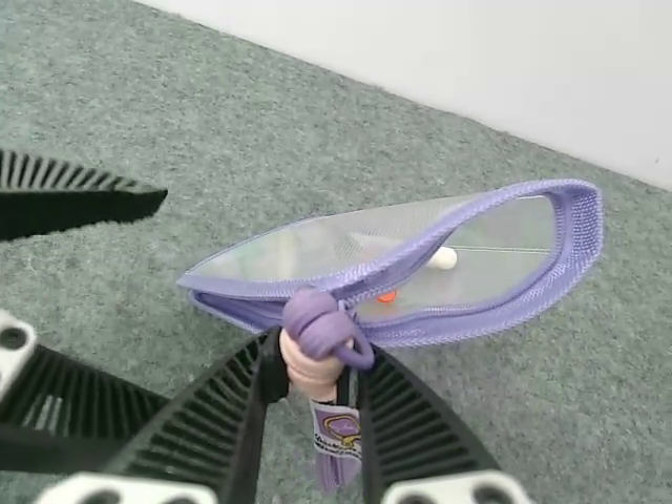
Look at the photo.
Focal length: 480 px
- I'd like the distance from the camera to the surface at 192,250.
- Around 32.4 centimetres.
- Distance of the surface at 657,201 relative to the surface at 474,107?
- 19.7 centimetres
- Tell me the depth offset from the surface at 246,454 to the surface at 506,410.
- The surface at 506,410 sits 21.2 centimetres further back.
- For my depth test, please say which of the surface at 307,385 and the surface at 127,337 is the farther object.
- Probably the surface at 127,337.
